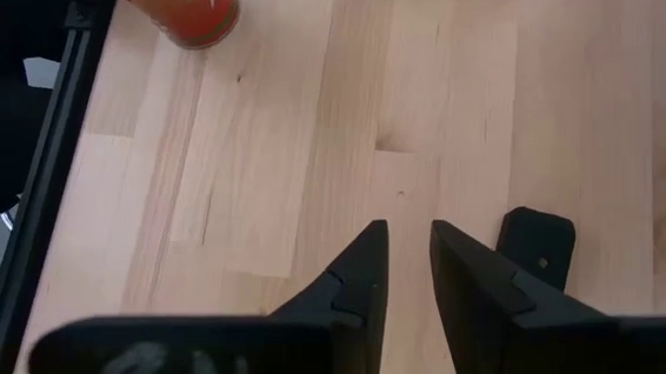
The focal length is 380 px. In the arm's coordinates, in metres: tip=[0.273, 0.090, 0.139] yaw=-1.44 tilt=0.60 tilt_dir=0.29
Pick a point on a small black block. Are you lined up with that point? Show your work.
Small black block: at (535, 245)
Where the gripper would land if lowered straight down: (414, 258)
Gap right in the picture ≈ 0.075 m
Gap up in the picture ≈ 0.007 m
Picture right, in the arm's axes = (cos(yaw), sin(yaw)) = (cos(-1.44), sin(-1.44)) = (0.130, -0.991)
Picture up, in the arm's axes = (-sin(yaw), cos(yaw)) = (0.991, 0.130)
Move = gap right × picture right + gap up × picture up = 0.075 × (0.130, -0.991) + 0.007 × (0.991, 0.130) = (0.017, -0.073) m
New position = tip + move = (0.273, 0.090) + (0.017, -0.073) = (0.290, 0.017) m
Length of the move = √(0.017² + (-0.073)²) = 0.075 m
Lined up (within 0.02 m)? 0.075 ≥ 0.02, so no
